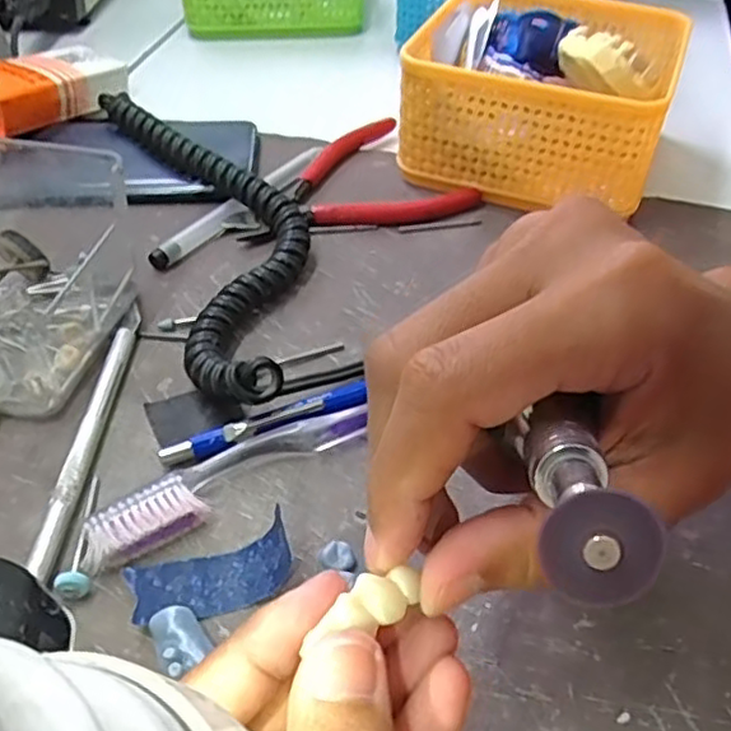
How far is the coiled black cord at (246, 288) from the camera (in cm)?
33.8
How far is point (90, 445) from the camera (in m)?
0.265
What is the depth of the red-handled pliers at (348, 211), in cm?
37.5
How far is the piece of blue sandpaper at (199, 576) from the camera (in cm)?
22.8
